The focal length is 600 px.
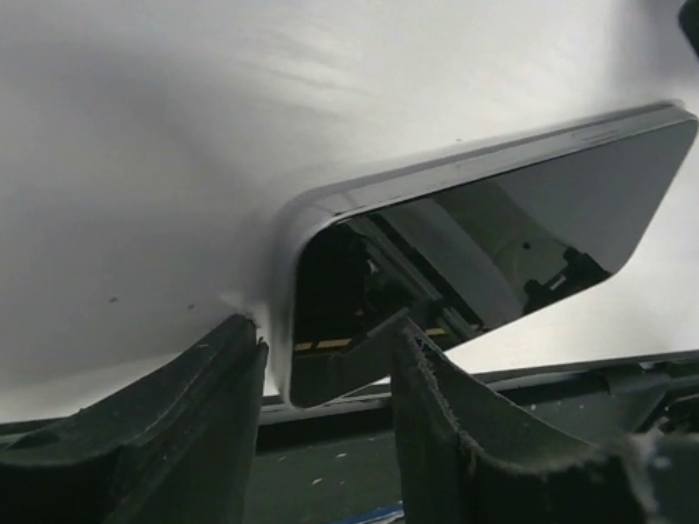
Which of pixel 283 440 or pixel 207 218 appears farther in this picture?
pixel 283 440

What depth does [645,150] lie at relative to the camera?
0.184m

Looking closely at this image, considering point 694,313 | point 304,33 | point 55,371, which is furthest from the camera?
point 694,313

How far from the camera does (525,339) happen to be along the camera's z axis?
245 millimetres

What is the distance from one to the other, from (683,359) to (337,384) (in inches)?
13.10

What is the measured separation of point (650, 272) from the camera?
10.53 inches

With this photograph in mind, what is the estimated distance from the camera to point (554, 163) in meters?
0.163

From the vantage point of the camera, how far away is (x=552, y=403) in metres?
0.316

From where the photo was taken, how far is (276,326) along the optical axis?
0.151m

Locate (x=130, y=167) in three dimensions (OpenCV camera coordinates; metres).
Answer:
(-0.040, -0.017, 0.109)

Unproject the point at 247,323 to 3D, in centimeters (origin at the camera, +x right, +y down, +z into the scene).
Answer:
(-2.3, 1.4, 13.5)

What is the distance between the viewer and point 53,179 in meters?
0.103

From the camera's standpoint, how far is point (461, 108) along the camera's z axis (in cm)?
14.2

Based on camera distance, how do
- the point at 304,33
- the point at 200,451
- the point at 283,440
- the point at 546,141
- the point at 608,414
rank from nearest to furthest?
the point at 200,451 < the point at 304,33 < the point at 546,141 < the point at 283,440 < the point at 608,414

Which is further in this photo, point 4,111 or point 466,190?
point 466,190

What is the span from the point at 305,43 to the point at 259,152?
24mm

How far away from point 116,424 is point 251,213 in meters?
0.061

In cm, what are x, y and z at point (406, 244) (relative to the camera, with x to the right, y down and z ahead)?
(1.4, -0.4, 15.0)

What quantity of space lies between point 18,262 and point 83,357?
0.032 meters

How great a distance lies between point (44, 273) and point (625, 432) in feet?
1.363

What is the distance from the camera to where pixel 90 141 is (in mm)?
102

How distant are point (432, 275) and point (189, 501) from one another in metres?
0.098

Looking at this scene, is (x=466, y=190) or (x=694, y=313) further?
(x=694, y=313)
